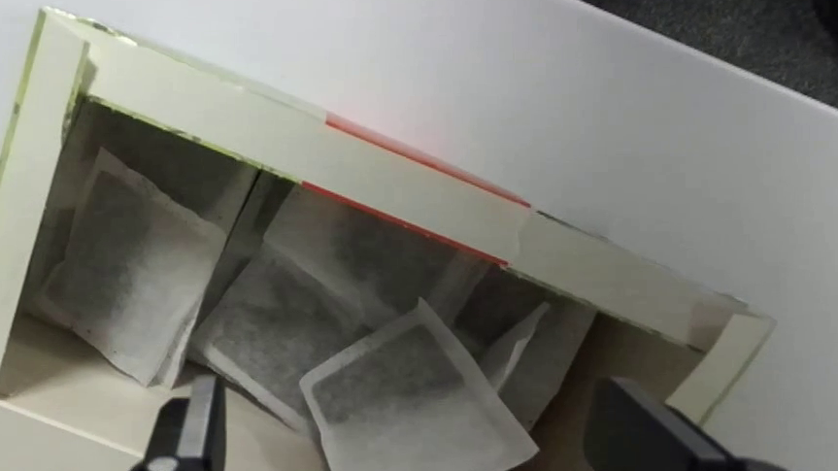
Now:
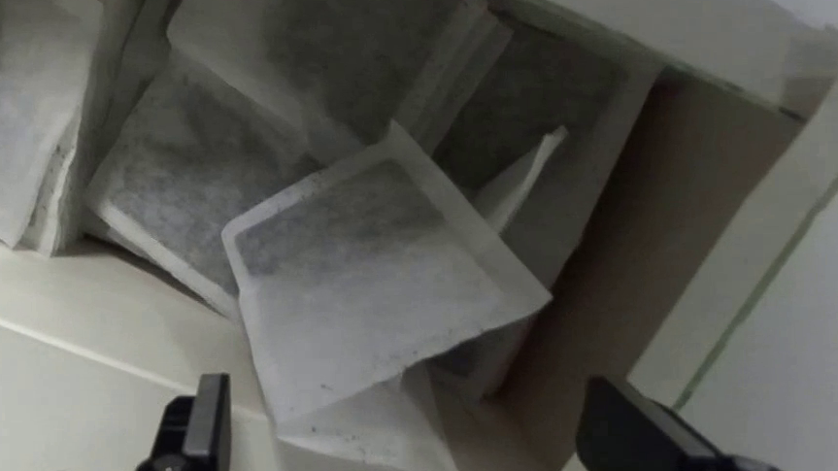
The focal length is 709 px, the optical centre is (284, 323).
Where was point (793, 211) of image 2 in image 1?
[700, 406]
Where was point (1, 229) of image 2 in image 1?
[138, 372]
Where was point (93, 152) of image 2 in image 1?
[204, 313]
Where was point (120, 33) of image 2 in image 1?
[229, 235]
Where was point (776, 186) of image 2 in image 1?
[687, 391]
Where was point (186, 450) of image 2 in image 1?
on the gripper
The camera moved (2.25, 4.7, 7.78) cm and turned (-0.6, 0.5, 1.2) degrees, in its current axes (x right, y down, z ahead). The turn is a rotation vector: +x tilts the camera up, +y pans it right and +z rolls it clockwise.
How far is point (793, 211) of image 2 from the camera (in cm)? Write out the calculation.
In image 1: (700, 406)
Lens distortion: small
Corrected for the turn = (700, 406) rotated by (0.6, -0.5, -1.2) degrees = (693, 389)
Shift in y = 389 - 211 = 178 px
Pixels from centre = 389 - 323 = 66 px
Depth = (focal length * move down - pixels from centre * move ahead) / shift = (709 * 4.7 - 66 * 7.78) / 178 = (3332.3 - 513.48) / 178 = 2818.82 / 178 = 15.8 cm
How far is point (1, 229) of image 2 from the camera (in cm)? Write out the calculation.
In image 1: (138, 372)
Lens distortion: small
Corrected for the turn = (138, 372) rotated by (0.6, -0.5, -1.2) degrees = (133, 368)
Shift in y = 368 - 229 = 139 px
Pixels from centre = 368 - 323 = 45 px
Depth = (focal length * move down - pixels from centre * move ahead) / shift = (709 * 4.7 - 45 * 7.78) / 139 = (3332.3 - 350.1) / 139 = 2982.2 / 139 = 21.5 cm
